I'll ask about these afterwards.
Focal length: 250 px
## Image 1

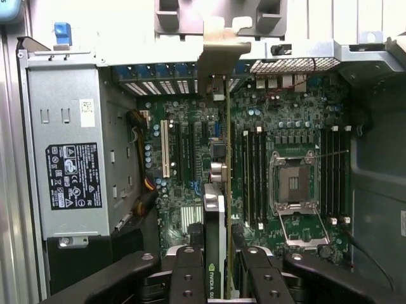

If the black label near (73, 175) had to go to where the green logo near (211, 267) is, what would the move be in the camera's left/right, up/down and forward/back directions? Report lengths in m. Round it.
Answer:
Right: 0.13 m, then down: 0.04 m, then back: 0.11 m
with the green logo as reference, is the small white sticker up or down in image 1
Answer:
Up
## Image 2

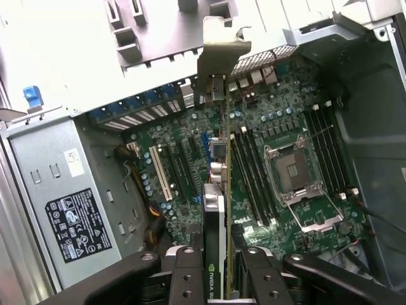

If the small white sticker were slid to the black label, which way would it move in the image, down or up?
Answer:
Down
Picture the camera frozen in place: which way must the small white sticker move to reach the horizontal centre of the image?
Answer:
Right
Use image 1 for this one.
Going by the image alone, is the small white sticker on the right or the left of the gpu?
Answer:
Left
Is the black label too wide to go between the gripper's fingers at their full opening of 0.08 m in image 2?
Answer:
Nope
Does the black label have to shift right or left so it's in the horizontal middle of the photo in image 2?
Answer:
Right
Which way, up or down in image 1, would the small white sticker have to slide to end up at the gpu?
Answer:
Down
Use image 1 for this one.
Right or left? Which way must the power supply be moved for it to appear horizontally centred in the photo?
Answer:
Right
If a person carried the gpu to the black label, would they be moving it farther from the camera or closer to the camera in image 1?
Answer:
Farther
